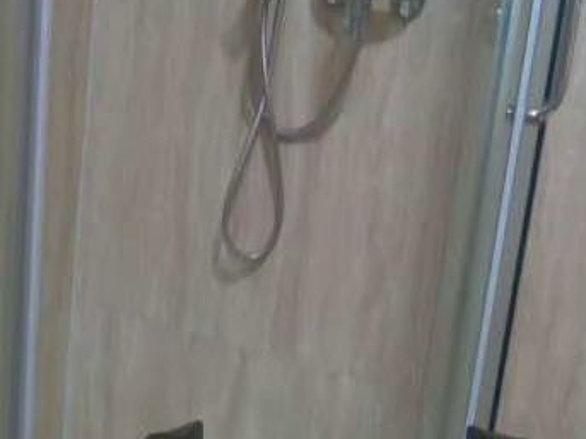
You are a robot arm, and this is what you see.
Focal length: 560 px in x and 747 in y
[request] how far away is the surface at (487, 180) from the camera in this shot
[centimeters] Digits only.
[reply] 70.7
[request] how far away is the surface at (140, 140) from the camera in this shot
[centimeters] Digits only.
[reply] 120.1
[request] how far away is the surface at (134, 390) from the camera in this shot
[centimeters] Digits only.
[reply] 121.7
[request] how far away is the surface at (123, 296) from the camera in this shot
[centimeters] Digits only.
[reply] 121.5
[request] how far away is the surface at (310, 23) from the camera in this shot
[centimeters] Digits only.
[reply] 113.8
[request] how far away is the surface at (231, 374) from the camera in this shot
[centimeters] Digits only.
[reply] 117.9
